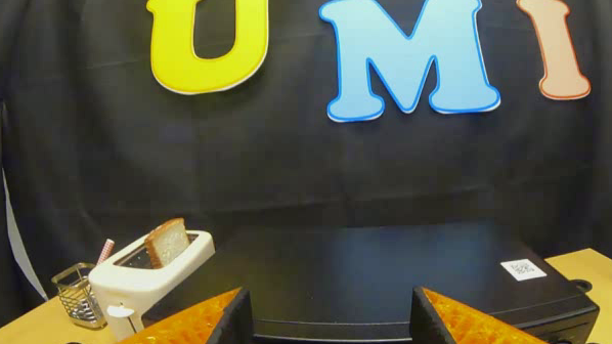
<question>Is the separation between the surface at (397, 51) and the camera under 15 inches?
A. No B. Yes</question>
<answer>A</answer>
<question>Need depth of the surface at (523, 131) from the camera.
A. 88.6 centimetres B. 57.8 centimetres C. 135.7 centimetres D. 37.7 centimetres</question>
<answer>B</answer>
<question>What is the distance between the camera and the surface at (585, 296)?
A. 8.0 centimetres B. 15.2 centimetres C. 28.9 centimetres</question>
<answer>B</answer>
